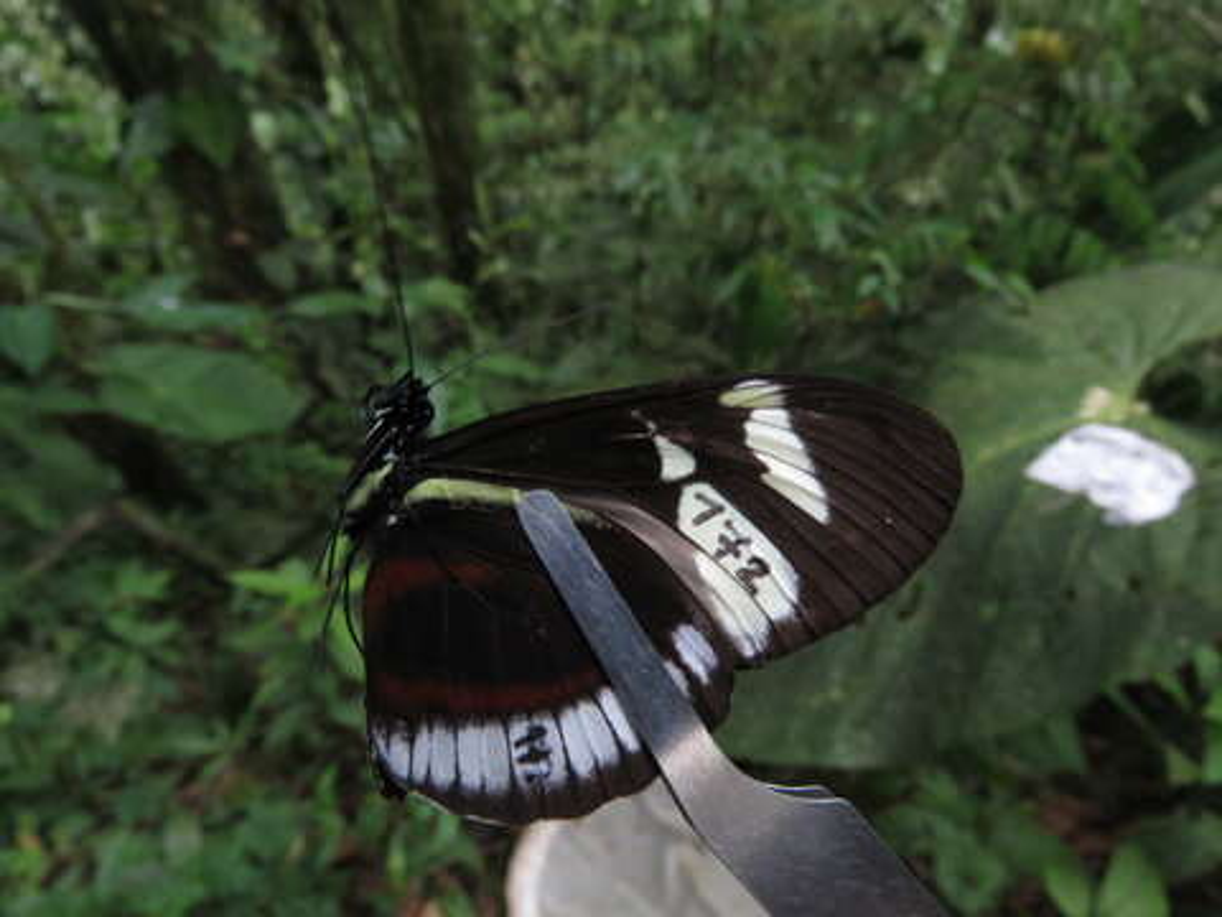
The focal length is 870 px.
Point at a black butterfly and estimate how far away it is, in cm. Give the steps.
Location: (670, 538)
Edge pixels: (370, 666), (945, 431)
Size in the image = sqrt((945 - 370)^2 + (666 - 431)^2) = 621 px
Actual size: about 4.1 cm
Depth = focal length * actual size / size in the image = 870 * 4.1 / 621 = 5.7 cm
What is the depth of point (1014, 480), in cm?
8.7
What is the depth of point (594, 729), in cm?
5.3
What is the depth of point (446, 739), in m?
0.055
